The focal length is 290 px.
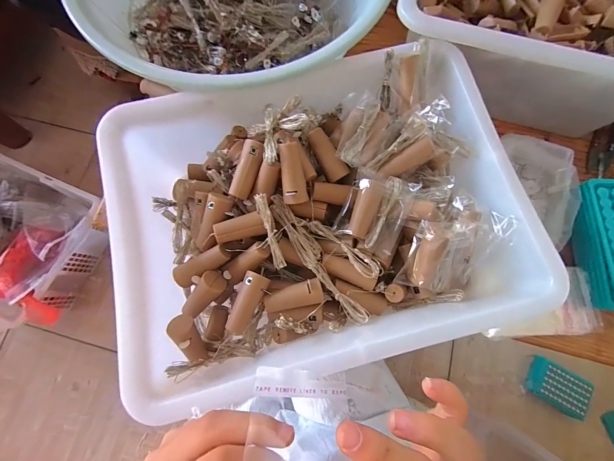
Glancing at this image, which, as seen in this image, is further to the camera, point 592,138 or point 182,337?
point 592,138

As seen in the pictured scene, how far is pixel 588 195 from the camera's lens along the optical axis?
300 mm

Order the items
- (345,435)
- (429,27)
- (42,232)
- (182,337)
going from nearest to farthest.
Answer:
(345,435)
(182,337)
(429,27)
(42,232)

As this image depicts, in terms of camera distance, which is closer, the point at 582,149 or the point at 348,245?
the point at 348,245

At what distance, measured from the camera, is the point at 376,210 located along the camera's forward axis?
0.842 ft

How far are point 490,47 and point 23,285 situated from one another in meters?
0.91

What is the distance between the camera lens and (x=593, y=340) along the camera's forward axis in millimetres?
302

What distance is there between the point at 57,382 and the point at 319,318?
0.92 metres

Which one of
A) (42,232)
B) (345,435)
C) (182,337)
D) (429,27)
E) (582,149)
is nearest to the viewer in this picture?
(345,435)

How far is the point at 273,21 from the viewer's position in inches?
14.58

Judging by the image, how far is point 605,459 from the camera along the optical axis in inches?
28.54

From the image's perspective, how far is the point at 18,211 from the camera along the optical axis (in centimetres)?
76.7

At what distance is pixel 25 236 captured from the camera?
27.86 inches

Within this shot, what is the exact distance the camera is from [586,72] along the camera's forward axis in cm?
26.9

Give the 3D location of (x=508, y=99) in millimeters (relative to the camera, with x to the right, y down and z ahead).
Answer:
(215, -140, 312)

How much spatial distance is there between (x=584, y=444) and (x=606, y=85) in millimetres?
902

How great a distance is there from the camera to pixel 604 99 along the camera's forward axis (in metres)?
0.28

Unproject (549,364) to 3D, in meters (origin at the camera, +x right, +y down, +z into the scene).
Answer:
(0.618, 0.342, 0.744)

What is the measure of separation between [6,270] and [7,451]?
0.47 meters

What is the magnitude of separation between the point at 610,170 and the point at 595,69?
0.15 m

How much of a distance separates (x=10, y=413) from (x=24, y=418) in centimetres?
4.5

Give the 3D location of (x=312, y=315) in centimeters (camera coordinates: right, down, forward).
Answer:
(0.5, 7.4, 25.5)

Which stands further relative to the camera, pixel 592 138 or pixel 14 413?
pixel 14 413
